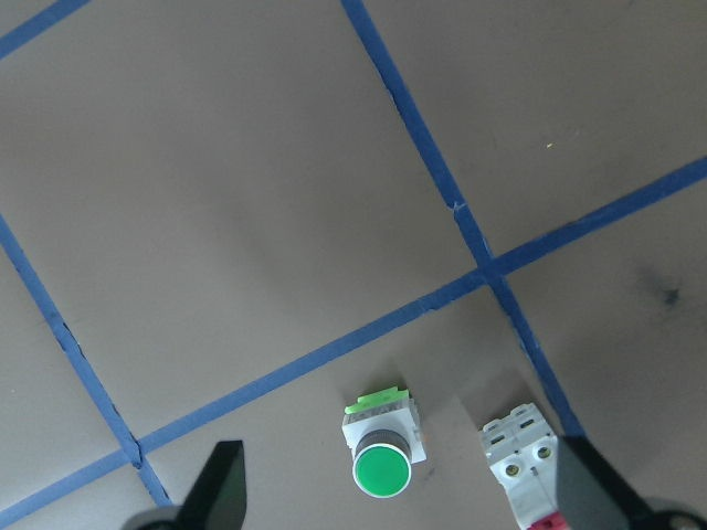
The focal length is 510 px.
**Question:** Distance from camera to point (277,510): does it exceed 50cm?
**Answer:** No.

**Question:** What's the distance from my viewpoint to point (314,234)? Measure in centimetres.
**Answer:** 28.5cm, roughly.

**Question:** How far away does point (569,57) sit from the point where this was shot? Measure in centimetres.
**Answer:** Around 26.6cm.

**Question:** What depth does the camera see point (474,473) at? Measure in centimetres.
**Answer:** Its depth is about 29.3cm.

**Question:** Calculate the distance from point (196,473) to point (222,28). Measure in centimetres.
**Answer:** 25.6cm or so.

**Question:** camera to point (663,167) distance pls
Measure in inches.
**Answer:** I'd estimate 10.6in.

